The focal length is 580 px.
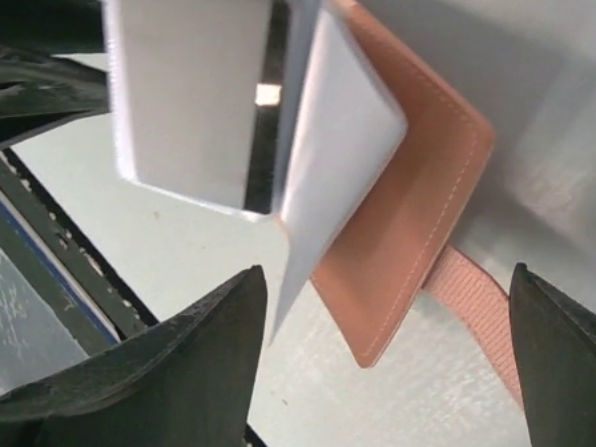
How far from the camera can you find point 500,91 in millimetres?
146

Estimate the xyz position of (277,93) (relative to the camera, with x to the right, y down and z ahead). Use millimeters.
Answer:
(-6, -42, 189)

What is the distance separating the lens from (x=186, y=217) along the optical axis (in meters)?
0.293

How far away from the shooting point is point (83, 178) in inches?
14.04

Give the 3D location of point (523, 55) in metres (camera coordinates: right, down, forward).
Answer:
(0.057, -0.043, 0.138)

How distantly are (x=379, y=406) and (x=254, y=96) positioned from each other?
14.4cm

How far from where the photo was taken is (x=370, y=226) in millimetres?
182

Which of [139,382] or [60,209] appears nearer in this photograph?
[139,382]

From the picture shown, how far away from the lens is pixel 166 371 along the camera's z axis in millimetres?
88

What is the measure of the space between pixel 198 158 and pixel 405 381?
0.118 meters

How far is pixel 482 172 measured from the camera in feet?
0.485

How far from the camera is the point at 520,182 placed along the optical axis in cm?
15.4

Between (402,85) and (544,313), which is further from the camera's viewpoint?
(402,85)

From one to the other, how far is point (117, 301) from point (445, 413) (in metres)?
0.250

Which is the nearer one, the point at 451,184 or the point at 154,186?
the point at 451,184

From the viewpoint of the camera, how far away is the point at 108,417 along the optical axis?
71 millimetres

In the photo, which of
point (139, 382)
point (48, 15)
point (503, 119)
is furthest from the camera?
point (48, 15)

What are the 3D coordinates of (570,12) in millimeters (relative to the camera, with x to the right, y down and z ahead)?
(64, -50, 125)

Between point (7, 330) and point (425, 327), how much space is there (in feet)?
1.825

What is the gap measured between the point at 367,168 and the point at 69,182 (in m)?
0.261

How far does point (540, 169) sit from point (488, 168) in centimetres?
1.6

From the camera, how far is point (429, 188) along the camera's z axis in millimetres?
159

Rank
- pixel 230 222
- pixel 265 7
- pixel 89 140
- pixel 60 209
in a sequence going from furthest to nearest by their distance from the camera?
pixel 60 209, pixel 89 140, pixel 230 222, pixel 265 7
